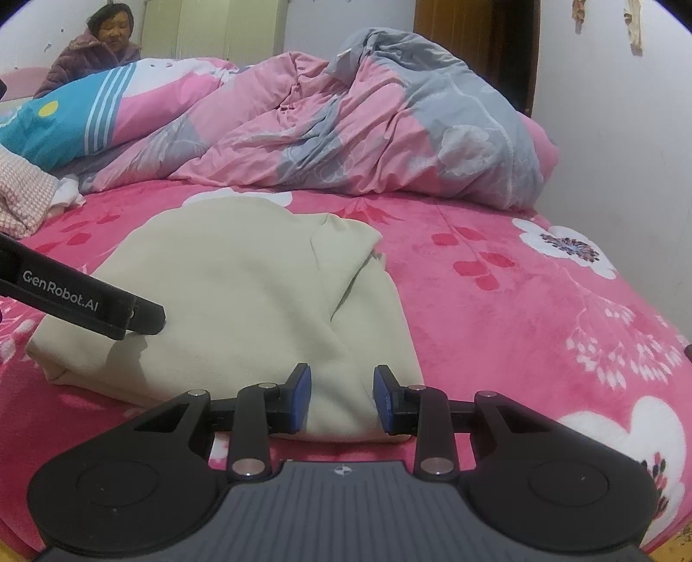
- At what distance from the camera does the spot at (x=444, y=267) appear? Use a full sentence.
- The distance between the camera and the spot at (x=444, y=267) comes out to 349mm.
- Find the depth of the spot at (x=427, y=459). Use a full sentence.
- The range from the camera to the spot at (x=427, y=459) is 59mm.
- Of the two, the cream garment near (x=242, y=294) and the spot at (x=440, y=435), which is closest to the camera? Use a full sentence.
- The cream garment near (x=242, y=294) and the spot at (x=440, y=435) differ in depth, and the closer of them is the spot at (x=440, y=435).
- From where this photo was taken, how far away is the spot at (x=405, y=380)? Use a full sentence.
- In camera coordinates, the spot at (x=405, y=380) has a depth of 171mm.
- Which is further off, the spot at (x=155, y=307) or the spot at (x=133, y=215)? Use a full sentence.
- Of the spot at (x=155, y=307) and the spot at (x=133, y=215), the one sitting further away is the spot at (x=133, y=215).
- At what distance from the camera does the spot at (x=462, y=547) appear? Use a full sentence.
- The spot at (x=462, y=547) lies at roughly 36mm from the camera.
